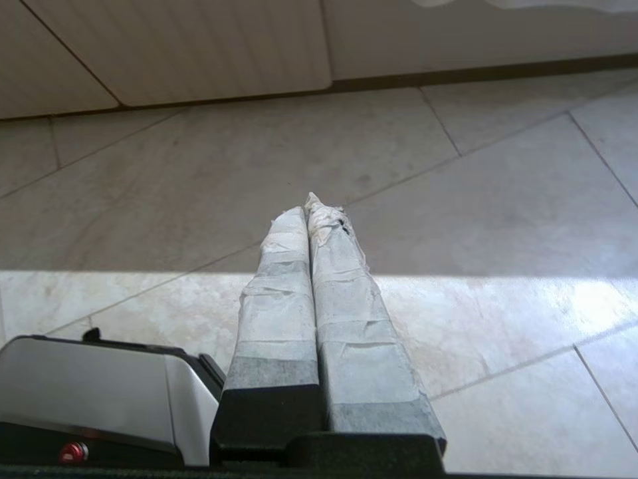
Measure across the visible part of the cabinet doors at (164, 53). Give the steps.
Actual span ≈ 42.4 cm
Edge pixels: (74, 53), (326, 53)
Span in pixels = 326 - 74 = 252 px
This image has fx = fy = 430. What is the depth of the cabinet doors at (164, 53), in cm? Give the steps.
Depth = focal length × actual span / span in pixels = 430 × 42.4 / 252 = 72.3 cm
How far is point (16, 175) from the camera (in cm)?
95.4
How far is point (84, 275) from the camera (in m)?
0.839
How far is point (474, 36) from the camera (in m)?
0.653
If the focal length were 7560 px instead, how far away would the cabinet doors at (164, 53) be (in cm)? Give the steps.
Depth = focal length × actual span / span in pixels = 7560 × 42.4 / 252 = 1272.0 cm
